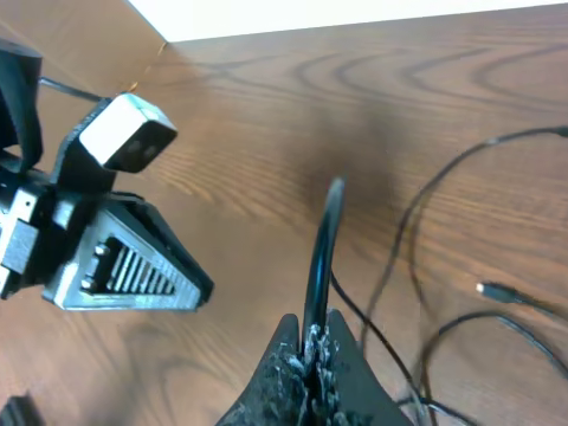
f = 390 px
Query: how far is it the spot at (498,342) to the spot at (505,83)
(A) 58 centimetres
(B) 126 centimetres
(C) 271 centimetres
(D) 27 centimetres
Result: (D)
Query: Range to the spot at (560,189)?
(A) 10 centimetres
(B) 18 centimetres
(C) 32 centimetres
(D) 57 centimetres
Result: (C)
Query: Let me know the depth of the spot at (432,64).
(A) 357 centimetres
(B) 47 centimetres
(C) 181 centimetres
(D) 92 centimetres
Result: (B)
Query: How far away from the viewer does the spot at (505,83) sit?
(A) 21 centimetres
(B) 40 centimetres
Result: (B)
Query: Is the spot at (72,257) nearer to the camera than the spot at (410,184), or the other way round?
(A) the spot at (72,257)
(B) the spot at (410,184)
Result: (A)
Query: Which is closer to the camera if you compare the spot at (498,342) and the spot at (131,284)?
(A) the spot at (498,342)
(B) the spot at (131,284)
Result: (B)
Query: Quick check: how far is the spot at (131,284) from the spot at (560,189)?
(A) 65 centimetres
(B) 35 centimetres
Result: (B)
